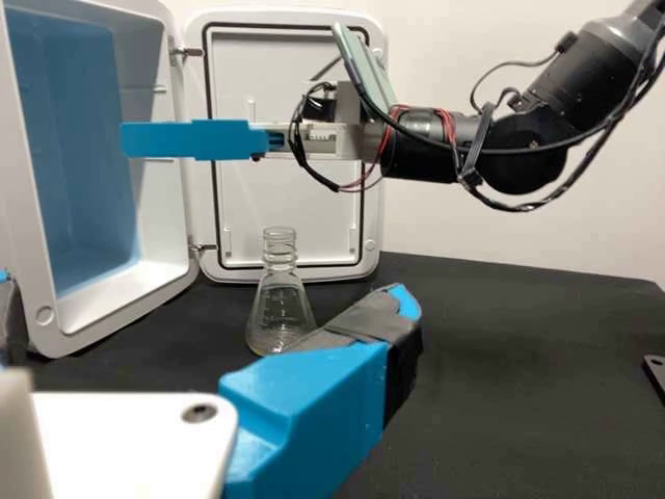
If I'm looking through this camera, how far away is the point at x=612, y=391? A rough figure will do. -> 18 in
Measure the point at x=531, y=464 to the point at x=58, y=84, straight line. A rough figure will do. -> 28 in
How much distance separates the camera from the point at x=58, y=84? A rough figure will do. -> 25 in
